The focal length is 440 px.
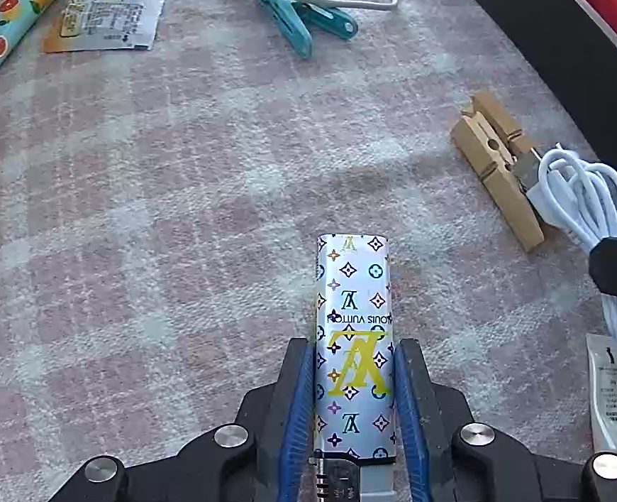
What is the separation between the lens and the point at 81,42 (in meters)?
0.17

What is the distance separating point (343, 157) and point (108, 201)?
8.9 cm

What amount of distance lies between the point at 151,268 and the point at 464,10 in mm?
209

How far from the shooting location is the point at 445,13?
20.4cm

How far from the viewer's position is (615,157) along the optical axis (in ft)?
0.56

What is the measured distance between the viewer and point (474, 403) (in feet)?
0.44

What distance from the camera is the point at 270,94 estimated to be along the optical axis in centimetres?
16.9

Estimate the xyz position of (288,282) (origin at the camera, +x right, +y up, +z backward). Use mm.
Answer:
(-6, -10, -143)

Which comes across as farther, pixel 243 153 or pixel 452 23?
pixel 452 23

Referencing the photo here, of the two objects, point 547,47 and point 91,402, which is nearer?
point 91,402

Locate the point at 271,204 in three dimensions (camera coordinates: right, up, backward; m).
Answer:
(-0.013, 0.016, -0.152)

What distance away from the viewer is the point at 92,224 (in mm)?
142

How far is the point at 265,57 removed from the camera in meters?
0.18

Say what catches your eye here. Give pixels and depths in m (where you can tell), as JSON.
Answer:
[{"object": "short white cable", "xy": [337, 2]}, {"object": "white patterned lighter", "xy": [354, 324], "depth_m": 0.122}]

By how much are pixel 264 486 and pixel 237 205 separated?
100mm

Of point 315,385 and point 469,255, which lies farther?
point 469,255

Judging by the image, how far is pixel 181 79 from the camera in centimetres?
16.8

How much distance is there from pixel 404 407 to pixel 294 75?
138mm
